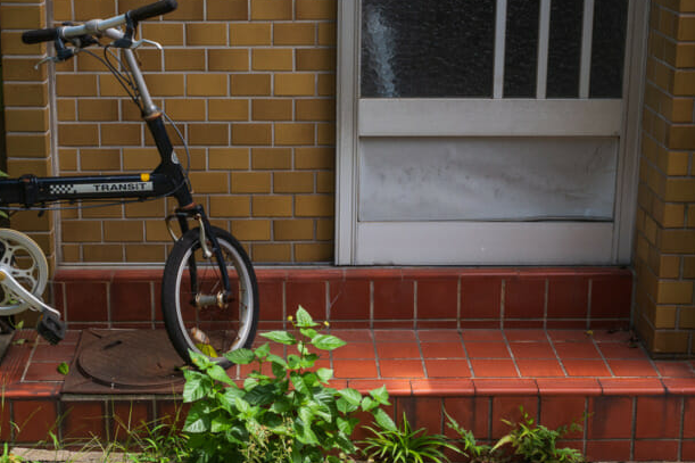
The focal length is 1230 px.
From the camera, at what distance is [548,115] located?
516 cm

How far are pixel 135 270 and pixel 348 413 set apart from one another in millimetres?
1234

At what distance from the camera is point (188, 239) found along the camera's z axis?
470cm

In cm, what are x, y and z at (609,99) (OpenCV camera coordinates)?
(108, -55, 515)

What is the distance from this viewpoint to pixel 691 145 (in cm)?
473

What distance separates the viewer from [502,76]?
5.14 metres

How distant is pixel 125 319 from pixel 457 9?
74.5 inches

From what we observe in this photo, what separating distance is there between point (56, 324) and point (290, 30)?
1507 millimetres

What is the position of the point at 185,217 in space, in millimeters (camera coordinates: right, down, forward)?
(-625, -53, 4749)

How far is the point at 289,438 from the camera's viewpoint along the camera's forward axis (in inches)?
165

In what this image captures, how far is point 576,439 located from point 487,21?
172 centimetres

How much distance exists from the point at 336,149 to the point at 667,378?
161 centimetres

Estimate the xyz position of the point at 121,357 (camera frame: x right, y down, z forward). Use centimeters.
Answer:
(-90, 50, 488)

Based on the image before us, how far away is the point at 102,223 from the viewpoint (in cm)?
517

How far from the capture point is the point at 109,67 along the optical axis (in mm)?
4795

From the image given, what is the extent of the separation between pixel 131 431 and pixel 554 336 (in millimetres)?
1803

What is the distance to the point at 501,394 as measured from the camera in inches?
182

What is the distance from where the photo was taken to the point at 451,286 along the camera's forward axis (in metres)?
5.24
